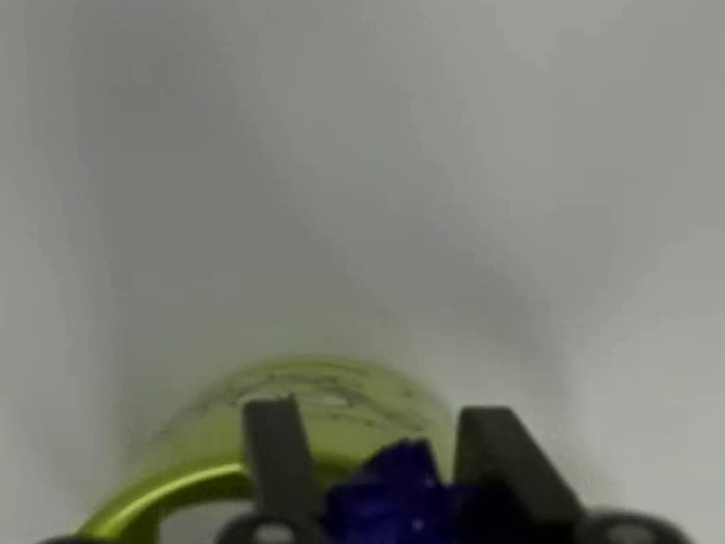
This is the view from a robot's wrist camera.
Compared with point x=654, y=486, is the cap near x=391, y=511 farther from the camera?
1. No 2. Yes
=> 1
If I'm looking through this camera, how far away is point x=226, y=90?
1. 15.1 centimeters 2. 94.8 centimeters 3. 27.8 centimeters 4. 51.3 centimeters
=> 3
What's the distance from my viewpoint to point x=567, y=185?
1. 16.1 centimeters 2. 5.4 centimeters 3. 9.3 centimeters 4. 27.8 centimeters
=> 4
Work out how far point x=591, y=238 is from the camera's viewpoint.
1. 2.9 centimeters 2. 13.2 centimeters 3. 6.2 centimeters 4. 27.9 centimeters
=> 4
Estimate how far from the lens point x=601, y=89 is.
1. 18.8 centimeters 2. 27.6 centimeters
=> 2
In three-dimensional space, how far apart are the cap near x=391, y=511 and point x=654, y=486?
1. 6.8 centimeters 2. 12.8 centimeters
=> 2
